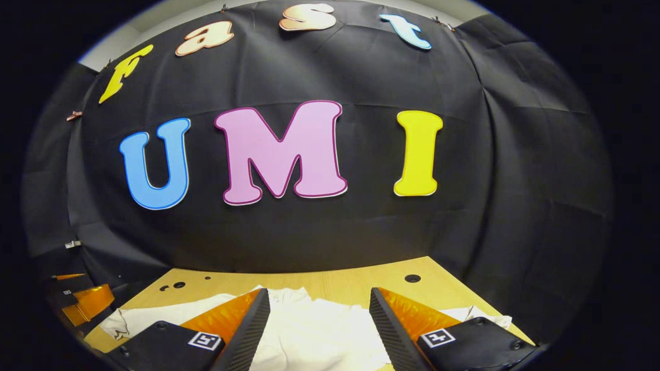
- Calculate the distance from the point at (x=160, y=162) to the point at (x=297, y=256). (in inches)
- About 24.2 inches.
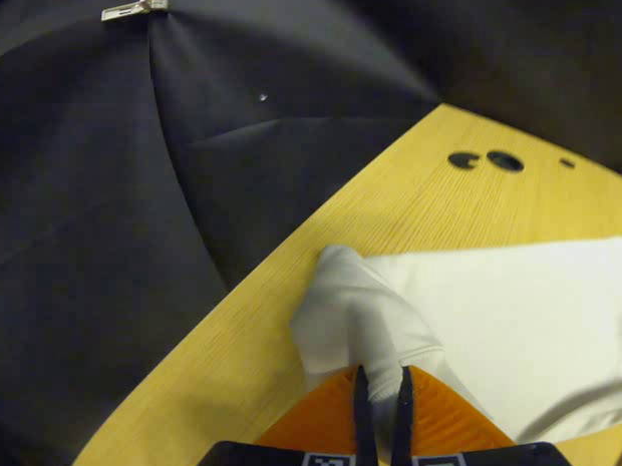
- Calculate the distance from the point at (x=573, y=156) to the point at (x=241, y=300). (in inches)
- About 20.5 inches.
